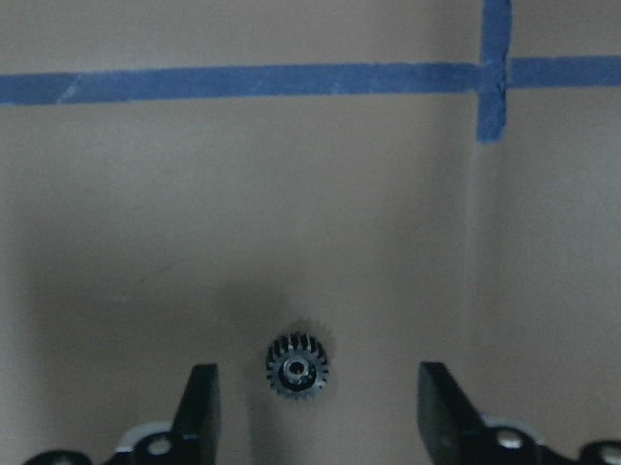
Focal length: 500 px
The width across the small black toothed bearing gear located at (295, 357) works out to 2.2 centimeters.
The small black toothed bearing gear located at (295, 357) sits 17.7 centimeters from the camera.
